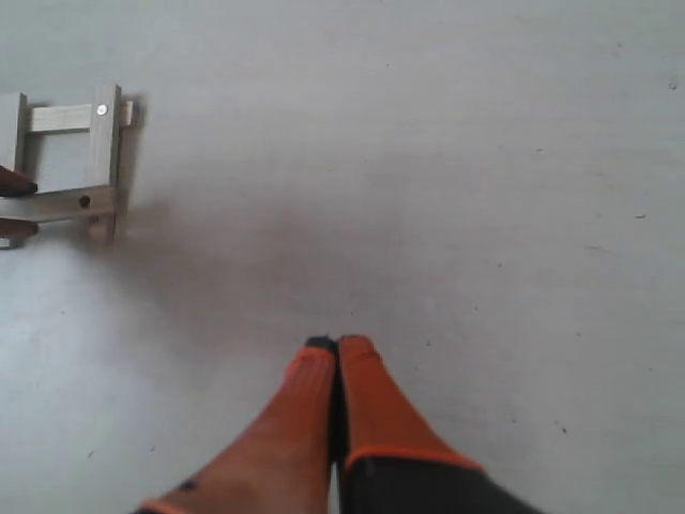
what depth is the point at (670,396) at
In m, please. Leave out the unit.
0.257
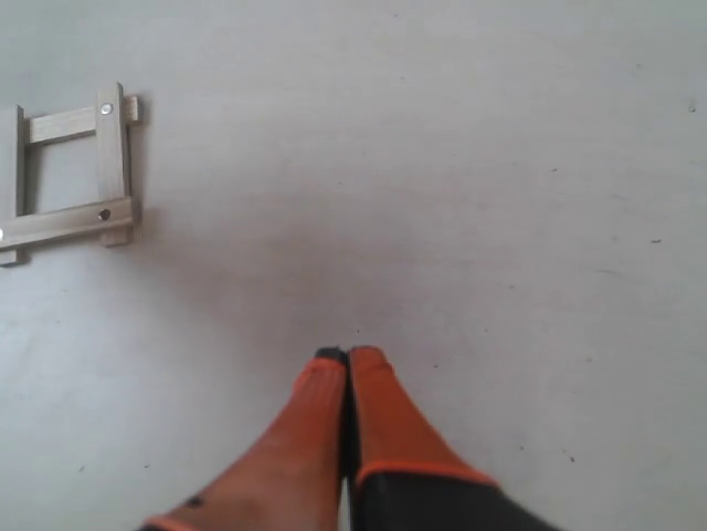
what depth is the point at (608,434) at
In m, please. Leave out the unit.
0.264
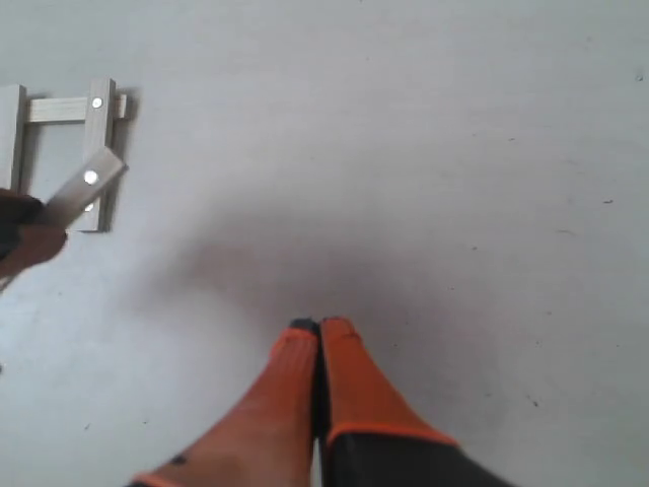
what depth is the point at (529,342) at
In m, please. Leave out the unit.
0.270
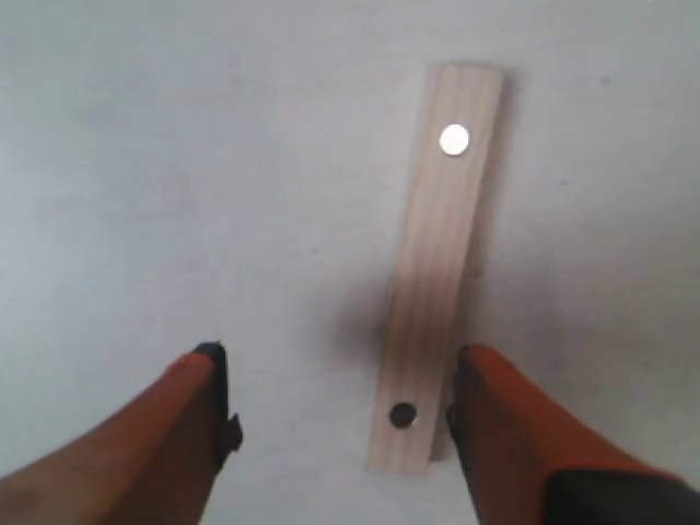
what depth is the point at (523,370) at
In m, please. Leave out the unit.
0.147
